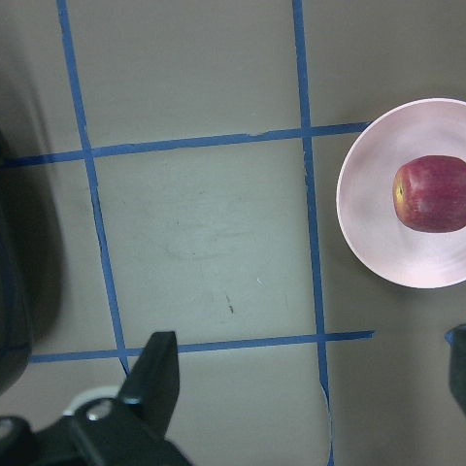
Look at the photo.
Operator: What is the apple at (433, 184)'s position relative to the fingertips, in the tool frame?
[a] 122 mm left / 27 mm up / 270 mm forward
[b] 122 mm right / 27 mm down / 270 mm forward
[c] 122 mm left / 27 mm down / 270 mm forward
[d] 122 mm right / 27 mm up / 270 mm forward
Robot: d
Operator: Give me the side offset to the plate at (429, 126), measured from the fingertips.
[a] 135 mm right
[b] 135 mm left
Robot: a
Operator: Seen from my wrist camera, is the plate at (429, 126) above or below my line, and how far?
[a] 80 mm down
[b] 80 mm up
Robot: b
Operator: Project the fingertip-to-plate at (429, 126) vector onto the approach axis: how long is it?
[a] 501 mm
[b] 337 mm
Robot: b
